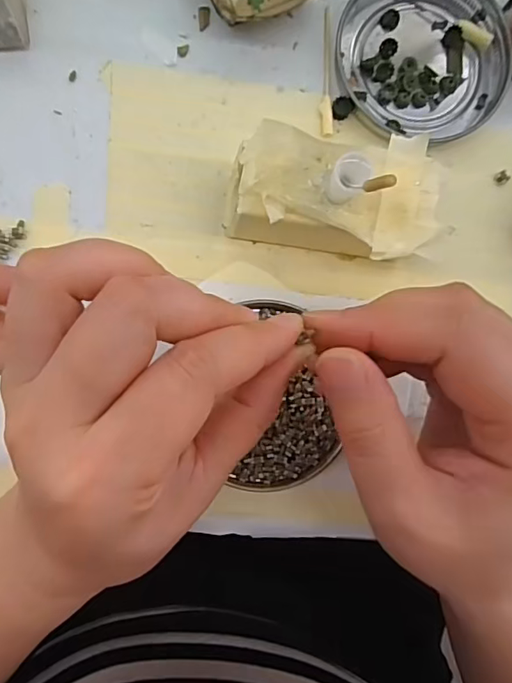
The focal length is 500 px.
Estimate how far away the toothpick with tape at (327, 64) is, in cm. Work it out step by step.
Opposite edges: (324, 10), (327, 138)
Actual size ≈ 5.8 cm
Apparent size = sqrt((327 - 324)^2 + (138 - 10)^2) = 128 px
Distance = focal length * actual size / apparent size = 500 * 5.8 / 128 = 22.7 cm
